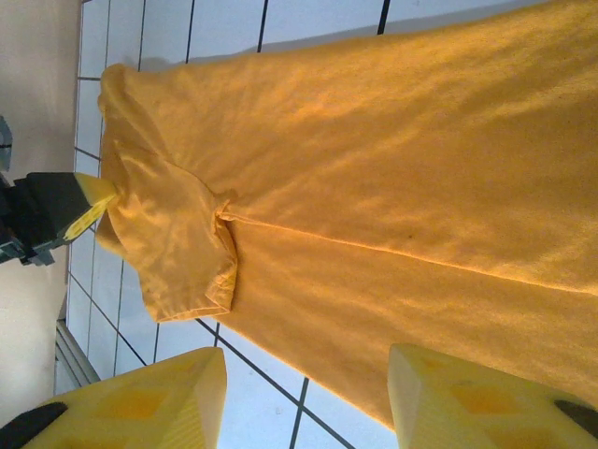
The arm's lateral step to align the jaws with the t-shirt located at (402, 187) is five centimetres to the right.
To be level with the t-shirt located at (402, 187), the gripper must still advance ten centimetres.
In the gripper frame, the vertical correction needed to align with the t-shirt located at (402, 187) is one centimetre up.
